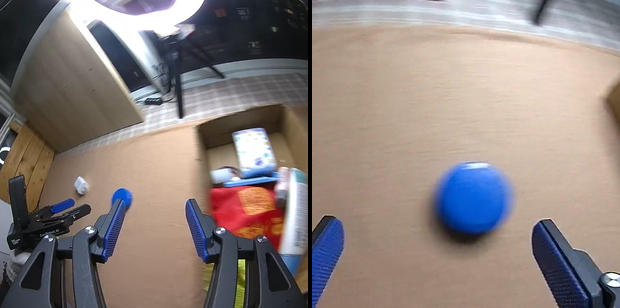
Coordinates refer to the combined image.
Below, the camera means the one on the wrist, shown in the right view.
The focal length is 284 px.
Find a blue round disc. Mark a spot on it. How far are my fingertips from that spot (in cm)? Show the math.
Where the fingertips would meet: at (436, 214), depth ≈ 13.1 cm
Blue round disc: at (473, 197), depth ≈ 17.3 cm
Forward = object depth - fingertip depth = 17.3 - 13.1 = 4.2 cm
Right of the fingertips ≈ 2.3 cm
Down from the fingertips ≈ 0.1 cm
Total distance = √(forward² + right² + down²) = √(4.2² + 2.3² + 0.1²) = 4.8 cm
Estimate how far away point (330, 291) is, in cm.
14.4
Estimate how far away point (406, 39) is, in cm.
23.9
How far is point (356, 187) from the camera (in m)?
0.176
